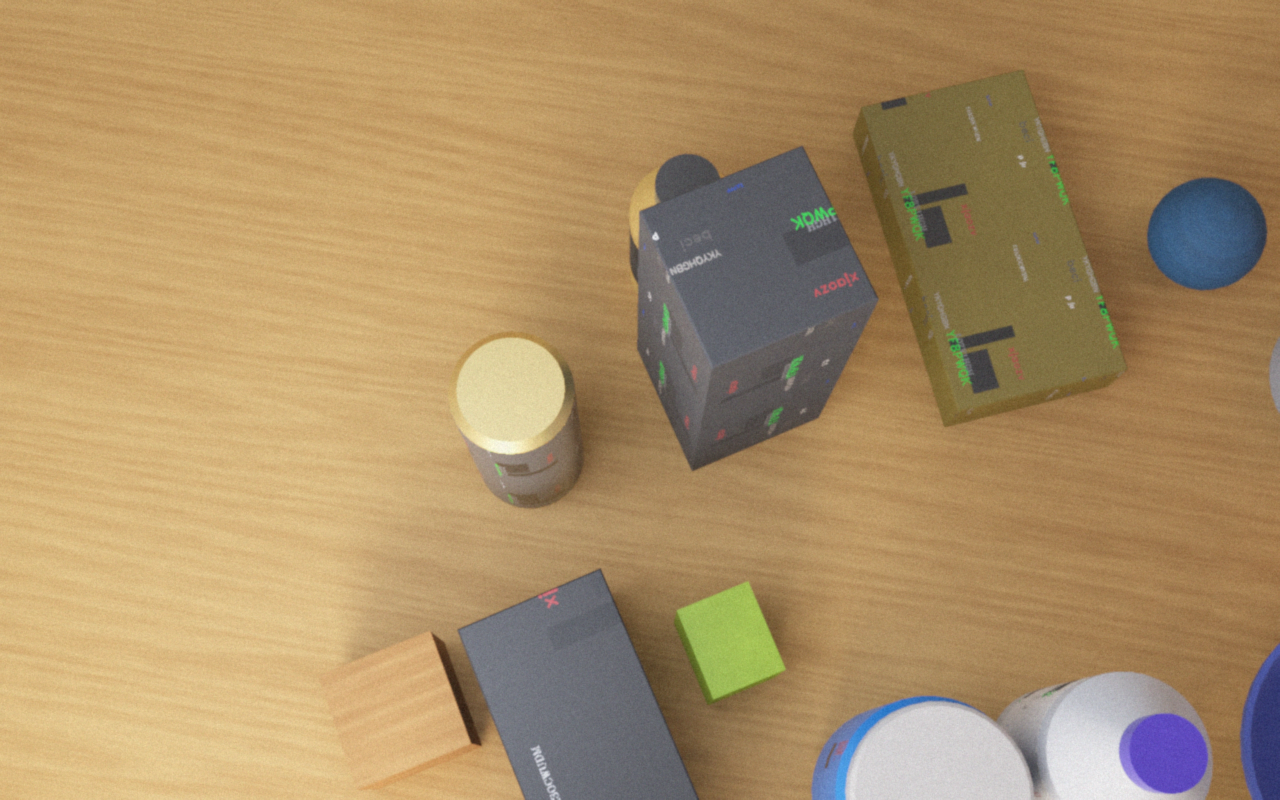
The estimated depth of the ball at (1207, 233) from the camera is 72.0 centimetres.
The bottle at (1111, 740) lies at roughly 58.4 centimetres from the camera.
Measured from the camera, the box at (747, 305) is 56.6 centimetres away.
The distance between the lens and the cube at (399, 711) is 66.0 centimetres.
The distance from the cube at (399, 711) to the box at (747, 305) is 24.9 centimetres.
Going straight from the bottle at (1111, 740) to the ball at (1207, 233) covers 27.1 centimetres.
